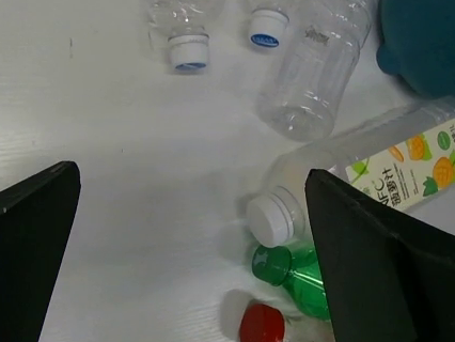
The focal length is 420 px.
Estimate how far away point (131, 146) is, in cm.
33.2
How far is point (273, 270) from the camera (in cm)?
32.9
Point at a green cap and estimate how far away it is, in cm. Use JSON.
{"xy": [277, 265], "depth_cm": 33.0}
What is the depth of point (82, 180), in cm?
31.4
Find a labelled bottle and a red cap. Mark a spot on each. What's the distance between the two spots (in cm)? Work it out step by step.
Labelled bottle: pixel (399, 160), depth: about 34.1 cm
Red cap: pixel (263, 331), depth: about 32.4 cm
Difference across the image: about 17.4 cm
Depth difference = 34.1 - 32.4 = 1.7 cm
Distance = sqrt(difference across the image^2 + depth difference^2) = sqrt(17.4^2 + 1.7^2) = 17.5 cm
